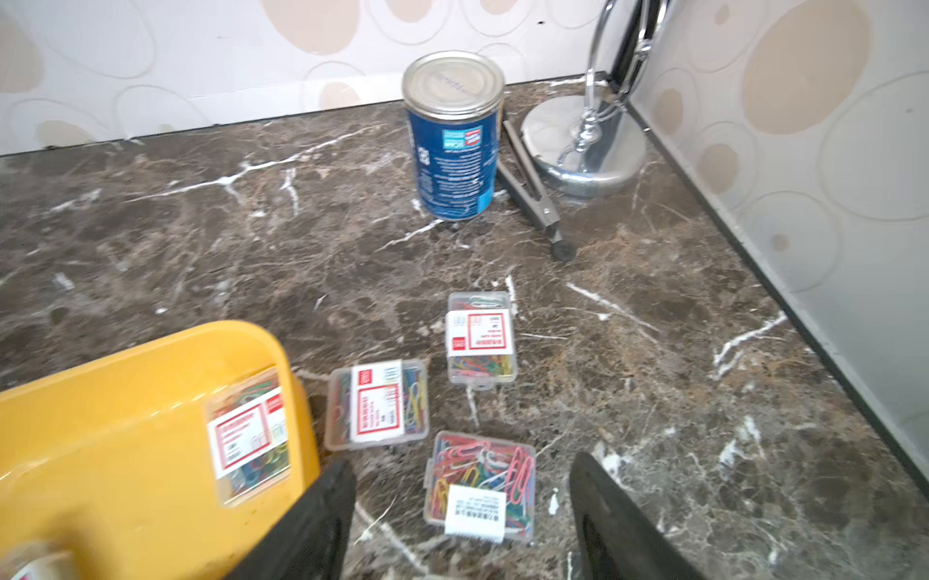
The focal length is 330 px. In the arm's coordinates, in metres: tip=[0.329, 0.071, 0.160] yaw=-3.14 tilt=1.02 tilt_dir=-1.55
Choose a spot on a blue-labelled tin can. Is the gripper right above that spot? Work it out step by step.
Blue-labelled tin can: pixel (455, 135)
Going straight down, the gripper lands at: (469, 491)
Error right in the picture ≈ -0.011 m
Error up in the picture ≈ 0.224 m
Picture right, in the arm's axes = (cos(yaw), sin(yaw)) = (cos(-3.14), sin(-3.14)) = (-1.000, -0.002)
Picture up, in the arm's axes = (-sin(yaw), cos(yaw)) = (0.002, -1.000)
Move = error right × picture right + error up × picture up = -0.011 × (-1.000, -0.002) + 0.224 × (0.002, -1.000) = (0.011, -0.224) m
Goal = tip + move = (0.329, 0.071) + (0.011, -0.224) = (0.340, -0.153) m
Distance to move = √(0.011² + (-0.224)²) = 0.224 m
Lined up (within 0.02 m)? 0.224 ≥ 0.02, so no
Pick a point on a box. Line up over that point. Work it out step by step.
Box: pixel (479, 482)
Going straight down, the gripper lands at: (469, 491)
Error right in the picture ≈ 0.007 m
Error up in the picture ≈ 0.005 m
Picture right, in the arm's axes = (cos(yaw), sin(yaw)) = (cos(-3.14), sin(-3.14)) = (-1.000, -0.002)
Picture up, in the arm's axes = (-sin(yaw), cos(yaw)) = (0.002, -1.000)
Move = error right × picture right + error up × picture up = 0.007 × (-1.000, -0.002) + 0.005 × (0.002, -1.000) = (-0.007, -0.005) m
Goal = tip + move = (0.329, 0.071) + (-0.007, -0.005) = (0.322, 0.066) m
Distance to move = √((-0.007)² + (-0.005)²) = 0.009 m
Lined up before moving (within 0.02 m)? 0.009 < 0.02, so yes
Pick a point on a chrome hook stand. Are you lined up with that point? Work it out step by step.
Chrome hook stand: pixel (582, 151)
Going straight down, the gripper lands at: (469, 491)
Error right in the picture ≈ 0.126 m
Error up in the picture ≈ 0.306 m
Picture right, in the arm's axes = (cos(yaw), sin(yaw)) = (cos(-3.14), sin(-3.14)) = (-1.000, -0.002)
Picture up, in the arm's axes = (-sin(yaw), cos(yaw)) = (0.002, -1.000)
Move = error right × picture right + error up × picture up = 0.126 × (-1.000, -0.002) + 0.306 × (0.002, -1.000) = (-0.125, -0.306) m
Goal = tip + move = (0.329, 0.071) + (-0.125, -0.306) = (0.204, -0.235) m
Distance to move = √((-0.125)² + (-0.306)²) = 0.331 m
Lined up (within 0.02 m)? 0.331 ≥ 0.02, so no
